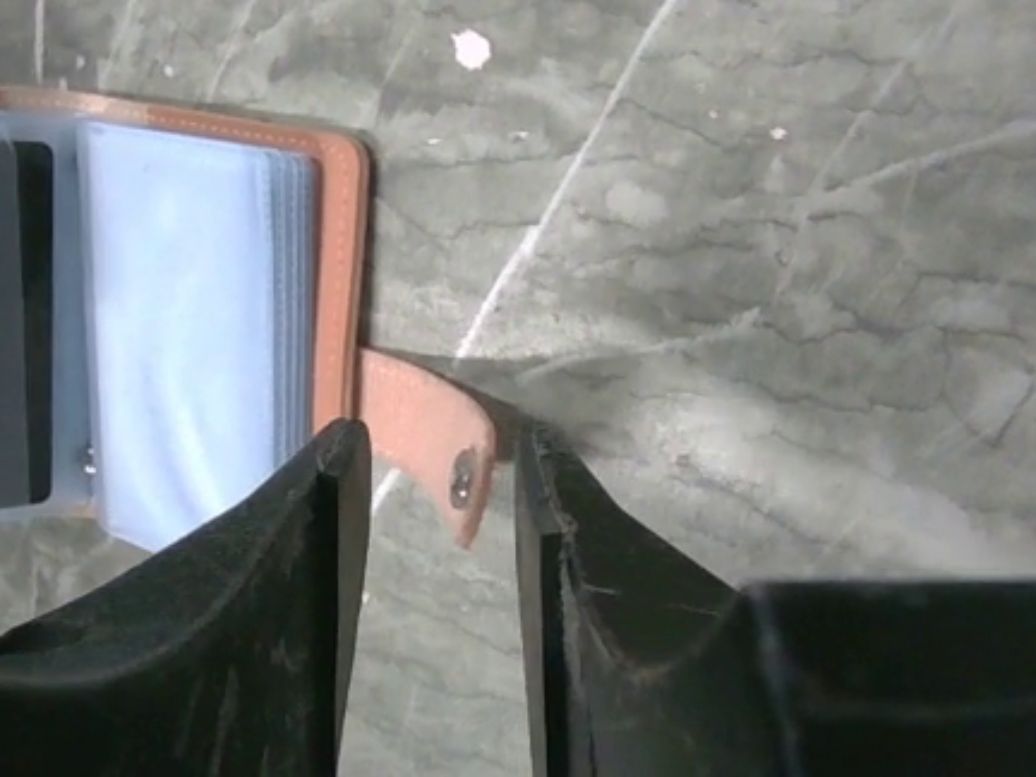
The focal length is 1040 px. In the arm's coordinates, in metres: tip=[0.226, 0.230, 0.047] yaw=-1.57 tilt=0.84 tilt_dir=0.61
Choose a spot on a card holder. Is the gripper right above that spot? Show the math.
Card holder: pixel (154, 380)
Going straight down, the gripper lands at: (576, 381)
Offset right in the picture: about -0.096 m
Offset up in the picture: about -0.012 m
Picture right, in the arm's axes = (cos(yaw), sin(yaw)) = (cos(-1.57), sin(-1.57)) = (0.001, -1.000)
Picture up, in the arm's axes = (-sin(yaw), cos(yaw)) = (1.000, 0.001)
Move = offset right * picture right + offset up * picture up = -0.096 * (0.001, -1.000) + (-0.012) * (1.000, 0.001) = (-0.012, 0.096) m
New position = tip + move = (0.226, 0.230) + (-0.012, 0.096) = (0.214, 0.326) m
Distance to move = sqrt((-0.012)^2 + 0.096^2) = 0.097 m
Lined up (within 0.02 m)? 0.097 >= 0.02, so no
